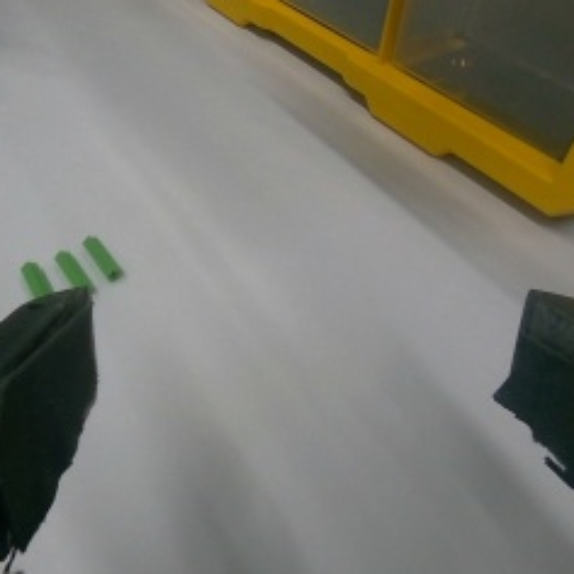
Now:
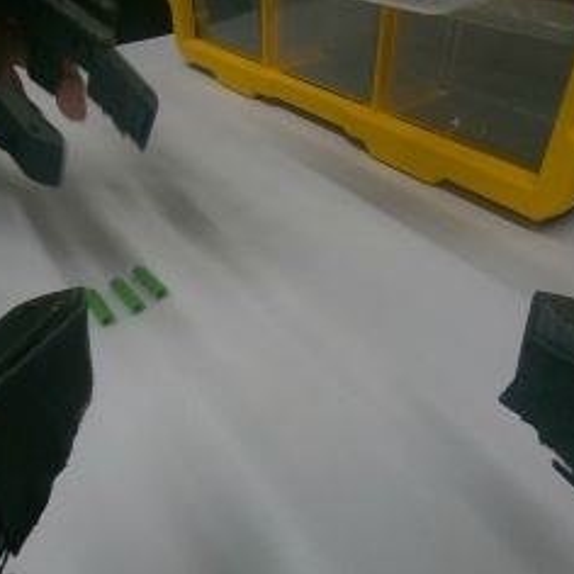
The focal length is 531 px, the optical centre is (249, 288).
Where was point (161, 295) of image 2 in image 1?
[115, 276]
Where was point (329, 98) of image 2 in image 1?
[329, 38]
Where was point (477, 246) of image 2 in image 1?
[480, 241]
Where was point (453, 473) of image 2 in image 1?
[426, 531]
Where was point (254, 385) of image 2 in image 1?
[211, 402]
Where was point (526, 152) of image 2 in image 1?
[549, 130]
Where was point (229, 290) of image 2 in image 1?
[194, 276]
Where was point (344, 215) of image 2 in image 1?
[333, 188]
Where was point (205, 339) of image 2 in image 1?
[160, 338]
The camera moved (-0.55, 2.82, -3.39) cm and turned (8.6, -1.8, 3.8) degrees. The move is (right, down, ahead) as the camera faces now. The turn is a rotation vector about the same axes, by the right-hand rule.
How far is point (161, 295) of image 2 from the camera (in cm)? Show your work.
Same point in image 1: (115, 276)
Lens distortion: small
Without the rotation = (115, 276) rotated by (-8.6, 1.8, -3.8) degrees = (134, 364)
Disparity in y = 364 - 295 = 69 px
Pixels from centre = 364 - 288 = 76 px
Depth = (focal length * move down - pixels from centre * move ahead) / disparity = (531 * 2.82 - 76 * (-3.39)) / 69 = (1497.42 - (-257.64)) / 69 = 1755.06 / 69 = 25.4 cm
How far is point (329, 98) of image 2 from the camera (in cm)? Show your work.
Same point in image 1: (329, 38)
Lens distortion: small
Without the rotation = (329, 38) rotated by (-8.6, 1.8, -3.8) degrees = (328, 124)
Disparity in y = 124 - 98 = 26 px
Pixels from centre = 124 - 288 = -164 px
Depth = (focal length * move down - pixels from centre * move ahead) / disparity = (531 * 2.82 - (-164) * (-3.39)) / 26 = (1497.42 - 555.96) / 26 = 941.46 / 26 = 36.2 cm
